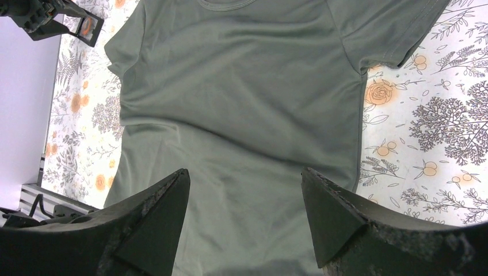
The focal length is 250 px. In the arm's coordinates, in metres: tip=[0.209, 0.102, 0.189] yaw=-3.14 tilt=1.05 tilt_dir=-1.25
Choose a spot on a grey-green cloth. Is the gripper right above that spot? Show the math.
Grey-green cloth: pixel (239, 71)
Spot straight below the gripper: (319, 167)
Gap right in the image: about -0.115 m
Gap up in the image: about 0.144 m
Image right, in the arm's axes = (cos(yaw), sin(yaw)) = (cos(-3.14), sin(-3.14)) = (-1.000, -0.002)
Image up, in the arm's axes = (-sin(yaw), cos(yaw)) = (0.002, -1.000)
Move = gap right * image right + gap up * image up = -0.115 * (-1.000, -0.002) + 0.144 * (0.002, -1.000) = (0.115, -0.144) m
New position = tip + move = (0.209, 0.102) + (0.115, -0.144) = (0.324, -0.042) m
Length of the move = sqrt(0.115^2 + (-0.144)^2) = 0.184 m
Lined up (within 0.02 m)? 0.184 >= 0.02, so no
